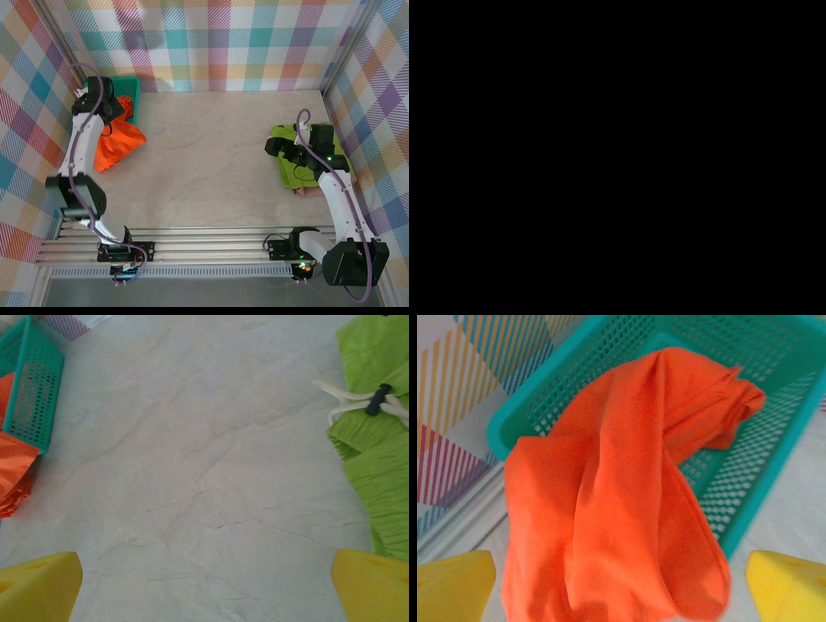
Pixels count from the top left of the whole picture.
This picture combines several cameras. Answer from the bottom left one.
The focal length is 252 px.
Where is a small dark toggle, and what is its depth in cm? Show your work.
Pixel: (382, 397)
Endpoints: (370, 415), (386, 383)
Size in pixels = √((386 - 370)² + (415 - 383)²) = 36 px
Physical size ≈ 2.5 cm
Distance = focal length · physical size / size in pixels = 252 · 2.5 / 36 = 17.5 cm
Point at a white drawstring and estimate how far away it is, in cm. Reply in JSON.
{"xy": [348, 397], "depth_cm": 20.5}
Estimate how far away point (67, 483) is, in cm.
52.5
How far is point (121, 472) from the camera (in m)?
0.44
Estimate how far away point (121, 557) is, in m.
0.39
